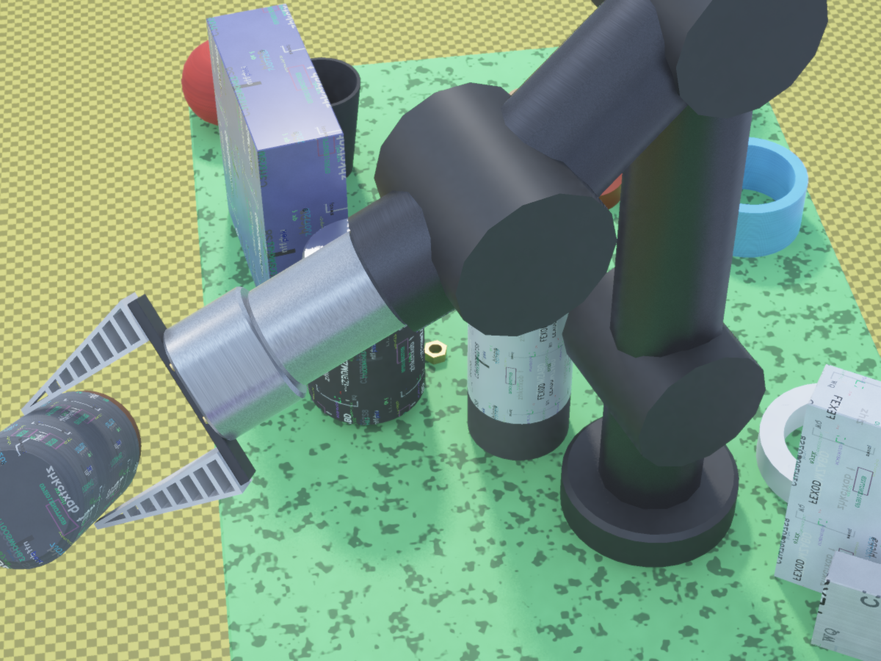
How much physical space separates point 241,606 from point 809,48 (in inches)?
21.38

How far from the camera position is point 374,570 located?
1287mm

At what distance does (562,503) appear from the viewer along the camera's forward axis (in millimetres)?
1316

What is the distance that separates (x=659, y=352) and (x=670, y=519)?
155 mm

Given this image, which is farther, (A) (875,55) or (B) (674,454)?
(A) (875,55)

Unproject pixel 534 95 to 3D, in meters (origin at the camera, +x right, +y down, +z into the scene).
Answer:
(0.050, -0.125, 0.982)

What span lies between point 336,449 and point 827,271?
0.432 metres

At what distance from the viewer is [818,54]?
9.487 ft

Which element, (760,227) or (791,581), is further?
(760,227)

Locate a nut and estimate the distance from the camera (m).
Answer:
(435, 348), 1.434 m

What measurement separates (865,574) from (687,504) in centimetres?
14.1

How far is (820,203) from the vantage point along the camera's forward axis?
8.670 ft

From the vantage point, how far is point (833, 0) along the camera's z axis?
2994 mm

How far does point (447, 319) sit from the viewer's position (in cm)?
146.1

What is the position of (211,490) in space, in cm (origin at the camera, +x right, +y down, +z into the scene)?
(-12.8, 8.9, 103.5)

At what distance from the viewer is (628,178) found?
1.099m

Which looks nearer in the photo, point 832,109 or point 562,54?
point 562,54

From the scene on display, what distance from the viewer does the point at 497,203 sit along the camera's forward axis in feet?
3.085
